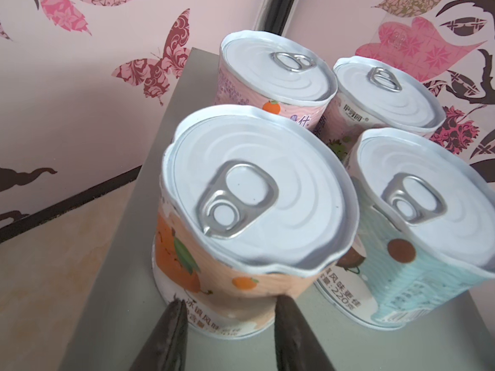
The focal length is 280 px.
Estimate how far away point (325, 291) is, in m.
0.147
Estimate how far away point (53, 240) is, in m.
0.472
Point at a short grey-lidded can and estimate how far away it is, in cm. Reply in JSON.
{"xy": [439, 237], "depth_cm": 10.9}
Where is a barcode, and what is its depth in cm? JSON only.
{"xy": [402, 316], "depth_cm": 13.4}
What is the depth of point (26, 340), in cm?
37.8
